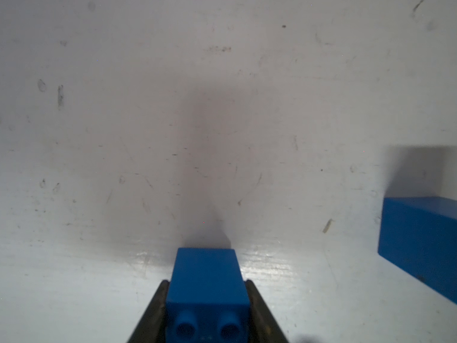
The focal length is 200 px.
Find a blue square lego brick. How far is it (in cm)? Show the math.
Pixel: (207, 304)
Opposite edges: (166, 303), (249, 304)
Apparent size = sqrt((249 - 166)^2 + (304 - 303)^2) = 83 px
Real size ≈ 3.0 cm
Distance = focal length * real size / apparent size = 200 * 3.0 / 83 = 7.2 cm
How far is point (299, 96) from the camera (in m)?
0.102
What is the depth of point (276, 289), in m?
0.118
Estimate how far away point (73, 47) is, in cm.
10.0
